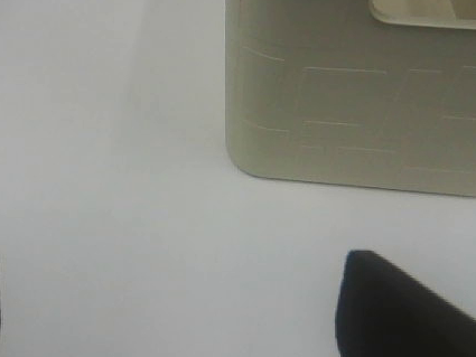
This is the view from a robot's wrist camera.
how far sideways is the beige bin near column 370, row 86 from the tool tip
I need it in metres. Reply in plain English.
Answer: Approximately 0.126 m to the right.
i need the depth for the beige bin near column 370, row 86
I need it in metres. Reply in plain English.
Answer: 0.337 m.
